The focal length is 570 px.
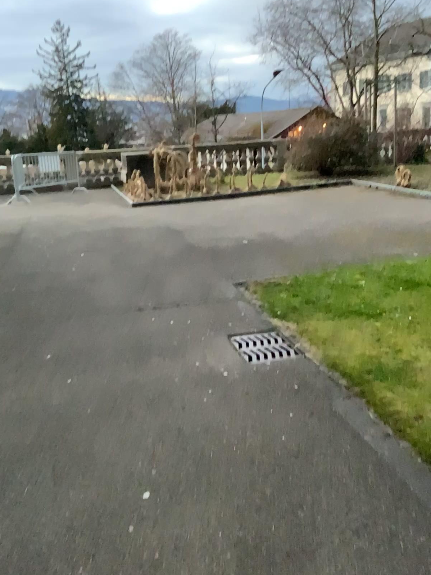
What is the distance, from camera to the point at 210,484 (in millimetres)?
2521

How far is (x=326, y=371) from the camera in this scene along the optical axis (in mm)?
3591

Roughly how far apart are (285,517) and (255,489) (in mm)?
207

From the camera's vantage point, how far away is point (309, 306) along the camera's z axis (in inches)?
188

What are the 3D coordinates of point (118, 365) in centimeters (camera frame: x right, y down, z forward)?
(-64, 52, 382)

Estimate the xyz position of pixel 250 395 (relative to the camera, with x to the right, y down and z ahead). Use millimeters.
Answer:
(201, 617, 3320)

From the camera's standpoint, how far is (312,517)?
2287 millimetres

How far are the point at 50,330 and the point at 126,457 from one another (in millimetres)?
1985

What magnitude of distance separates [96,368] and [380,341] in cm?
190

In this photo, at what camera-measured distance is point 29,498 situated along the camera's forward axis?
248cm

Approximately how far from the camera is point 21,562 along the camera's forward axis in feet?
6.99

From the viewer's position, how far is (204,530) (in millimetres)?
2241

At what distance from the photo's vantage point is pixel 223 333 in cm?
433

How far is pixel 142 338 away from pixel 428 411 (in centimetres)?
211

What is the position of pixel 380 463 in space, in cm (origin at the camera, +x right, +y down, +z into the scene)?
(74, 78, 261)

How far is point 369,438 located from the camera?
9.18ft
